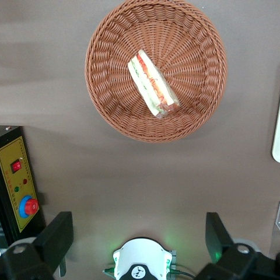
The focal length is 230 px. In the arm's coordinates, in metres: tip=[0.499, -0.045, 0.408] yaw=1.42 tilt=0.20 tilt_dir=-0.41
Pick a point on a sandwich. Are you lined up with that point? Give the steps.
Sandwich: at (153, 87)
Spot straight below the gripper: (157, 118)
Offset right in the image ≈ -0.009 m
Offset up in the image ≈ 0.054 m
Image right, in the arm's axes = (cos(yaw), sin(yaw)) = (cos(1.42), sin(1.42)) = (0.150, 0.989)
Image up, in the arm's axes = (-sin(yaw), cos(yaw)) = (-0.989, 0.150)
Move = offset right × image right + offset up × image up = -0.009 × (0.150, 0.989) + 0.054 × (-0.989, 0.150) = (-0.055, -0.001) m
New position = tip + move = (0.499, -0.045) + (-0.055, -0.001) = (0.444, -0.046) m
Distance to move = √((-0.055)² + (-0.001)²) = 0.055 m
Lined up (within 0.02 m)? 0.055 ≥ 0.02, so no
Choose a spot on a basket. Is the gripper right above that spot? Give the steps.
Basket: at (110, 111)
Spot straight below the gripper: (157, 118)
Offset right in the image ≈ -0.112 m
Offset up in the image ≈ -0.006 m (measured parallel to the ground, though from here the point appears above the landing spot)
Image right, in the arm's axes = (cos(yaw), sin(yaw)) = (cos(1.42), sin(1.42)) = (0.150, 0.989)
Image up, in the arm's axes = (-sin(yaw), cos(yaw)) = (-0.989, 0.150)
Move = offset right × image right + offset up × image up = -0.112 × (0.150, 0.989) + (-0.006) × (-0.989, 0.150) = (-0.011, -0.112) m
New position = tip + move = (0.499, -0.045) + (-0.011, -0.112) = (0.488, -0.157) m
Distance to move = √((-0.011)² + (-0.112)²) = 0.113 m
Lined up (within 0.02 m)? 0.113 ≥ 0.02, so no
